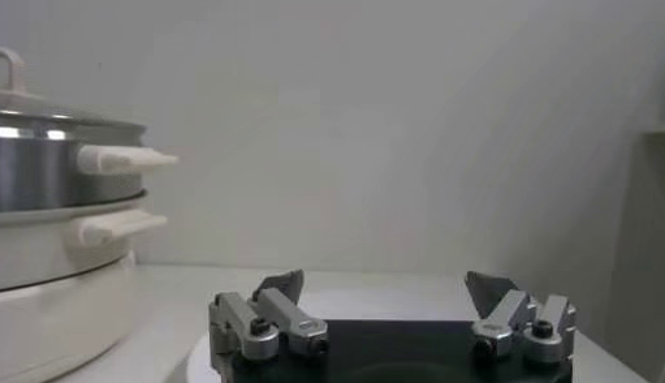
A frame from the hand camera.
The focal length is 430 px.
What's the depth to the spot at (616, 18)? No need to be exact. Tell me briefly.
About 28 inches.
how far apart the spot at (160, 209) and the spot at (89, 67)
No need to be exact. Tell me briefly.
Close to 10 inches.
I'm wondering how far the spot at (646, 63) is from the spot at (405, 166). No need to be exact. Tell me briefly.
Around 19 inches.
